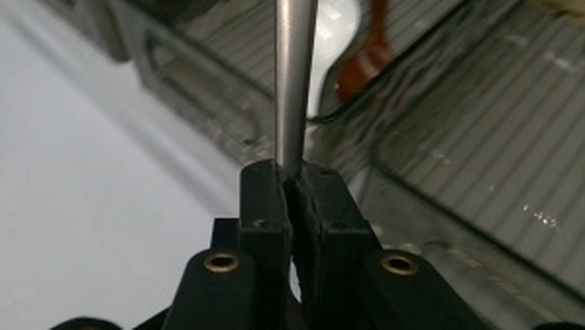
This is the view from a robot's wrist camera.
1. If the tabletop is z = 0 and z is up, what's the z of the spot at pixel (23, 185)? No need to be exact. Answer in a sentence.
Measured up from the tabletop, the spot at pixel (23, 185) is at 0 cm.
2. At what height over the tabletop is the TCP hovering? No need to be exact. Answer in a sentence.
The tool tip's height over the tabletop is 10 cm.
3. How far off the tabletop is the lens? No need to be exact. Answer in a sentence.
The camera is 20 cm above the tabletop.
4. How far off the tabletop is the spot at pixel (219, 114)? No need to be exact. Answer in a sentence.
Relative to the tabletop, the height of the spot at pixel (219, 114) is 3 cm.
